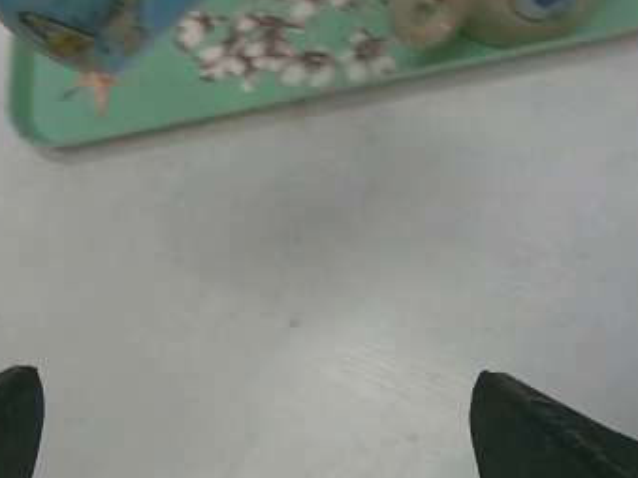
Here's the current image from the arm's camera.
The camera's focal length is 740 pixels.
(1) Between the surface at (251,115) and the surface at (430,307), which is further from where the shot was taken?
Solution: The surface at (251,115)
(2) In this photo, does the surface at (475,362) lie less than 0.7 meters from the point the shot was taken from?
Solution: Yep
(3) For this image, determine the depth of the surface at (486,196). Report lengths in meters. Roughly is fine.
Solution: 0.43 meters
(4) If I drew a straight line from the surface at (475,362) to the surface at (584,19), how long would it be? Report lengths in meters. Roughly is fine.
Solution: 0.21 meters
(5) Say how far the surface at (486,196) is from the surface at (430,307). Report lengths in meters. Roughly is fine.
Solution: 0.07 meters
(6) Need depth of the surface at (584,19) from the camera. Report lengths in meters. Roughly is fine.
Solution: 0.45 meters
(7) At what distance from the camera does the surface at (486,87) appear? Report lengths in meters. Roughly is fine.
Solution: 0.45 meters
